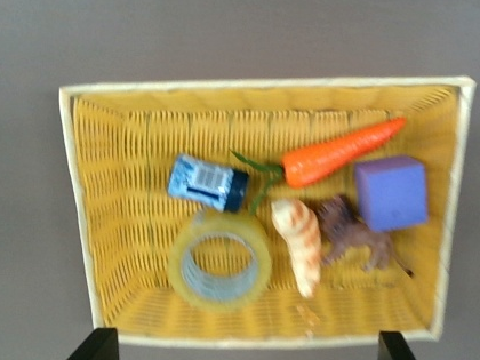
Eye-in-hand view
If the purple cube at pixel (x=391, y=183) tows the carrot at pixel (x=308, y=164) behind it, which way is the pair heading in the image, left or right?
right
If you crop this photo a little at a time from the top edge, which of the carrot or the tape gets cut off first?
the carrot
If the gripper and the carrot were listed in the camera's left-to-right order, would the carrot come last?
yes
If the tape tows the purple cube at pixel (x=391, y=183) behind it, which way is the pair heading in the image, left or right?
left
